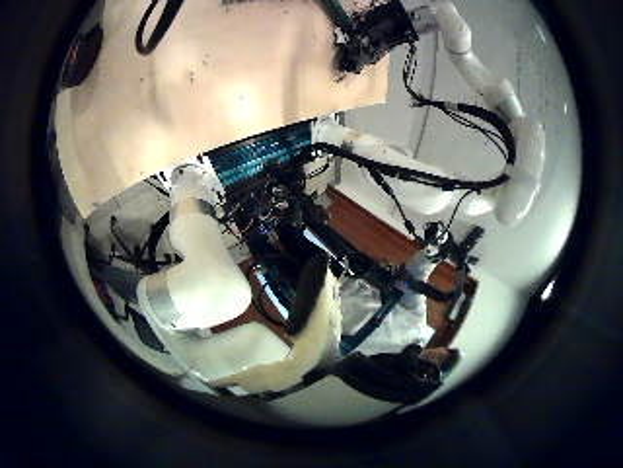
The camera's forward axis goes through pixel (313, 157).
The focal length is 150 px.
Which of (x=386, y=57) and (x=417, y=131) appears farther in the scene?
(x=417, y=131)

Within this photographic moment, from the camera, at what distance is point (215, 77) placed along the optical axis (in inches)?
9.00

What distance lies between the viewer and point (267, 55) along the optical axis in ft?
0.905

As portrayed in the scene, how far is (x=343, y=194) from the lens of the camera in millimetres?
1805

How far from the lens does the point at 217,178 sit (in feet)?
1.117

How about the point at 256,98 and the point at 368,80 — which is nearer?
the point at 256,98

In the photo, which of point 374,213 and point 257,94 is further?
point 374,213

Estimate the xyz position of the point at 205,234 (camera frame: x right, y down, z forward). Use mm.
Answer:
(-154, 109, 163)

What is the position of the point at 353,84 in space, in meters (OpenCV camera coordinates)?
(0.143, -0.266, 0.490)

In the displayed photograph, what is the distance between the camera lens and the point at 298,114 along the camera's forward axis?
39.5 cm

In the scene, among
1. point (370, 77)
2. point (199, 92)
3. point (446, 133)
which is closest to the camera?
point (199, 92)

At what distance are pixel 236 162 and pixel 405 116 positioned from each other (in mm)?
1169

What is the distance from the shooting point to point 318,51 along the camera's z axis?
0.349 meters

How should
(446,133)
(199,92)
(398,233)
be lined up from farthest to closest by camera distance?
(398,233), (446,133), (199,92)

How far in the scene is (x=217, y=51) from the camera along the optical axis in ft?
0.682

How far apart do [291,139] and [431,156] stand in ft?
3.608

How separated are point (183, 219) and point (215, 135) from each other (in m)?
0.178

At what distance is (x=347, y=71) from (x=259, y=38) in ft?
0.869

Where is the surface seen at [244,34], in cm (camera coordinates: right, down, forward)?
(-14.1, -25.3, 22.3)

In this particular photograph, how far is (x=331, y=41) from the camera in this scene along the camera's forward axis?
0.359 meters

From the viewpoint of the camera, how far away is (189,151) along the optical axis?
247 millimetres

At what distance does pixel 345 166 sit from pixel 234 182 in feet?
4.891

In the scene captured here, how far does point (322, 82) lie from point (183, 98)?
0.350 metres
